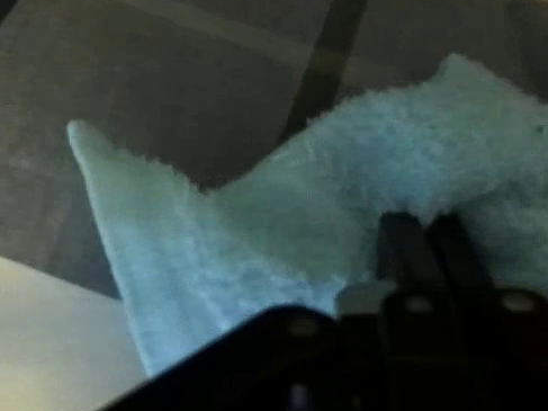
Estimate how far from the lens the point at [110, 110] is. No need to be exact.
194 mm

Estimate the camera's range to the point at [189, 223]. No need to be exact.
169 mm

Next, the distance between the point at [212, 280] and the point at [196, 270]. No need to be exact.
4 mm

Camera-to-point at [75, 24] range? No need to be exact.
201 mm

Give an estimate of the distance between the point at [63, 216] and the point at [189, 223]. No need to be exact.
35 mm

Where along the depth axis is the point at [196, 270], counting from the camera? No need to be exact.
167 mm

